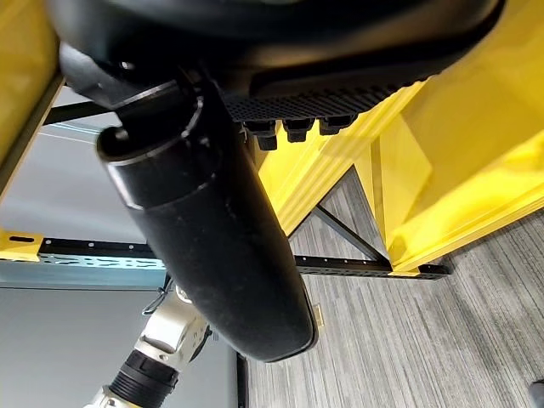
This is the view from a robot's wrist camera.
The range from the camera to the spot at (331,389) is 119.3 cm.
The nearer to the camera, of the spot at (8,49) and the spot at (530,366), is the spot at (8,49).
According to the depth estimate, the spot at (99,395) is 26.8 cm from the camera.
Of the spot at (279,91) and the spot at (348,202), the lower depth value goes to the spot at (279,91).
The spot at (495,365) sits 62.1 cm from the camera.
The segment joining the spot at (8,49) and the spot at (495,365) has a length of 118.0 cm.
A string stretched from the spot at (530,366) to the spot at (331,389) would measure 85.6 cm.
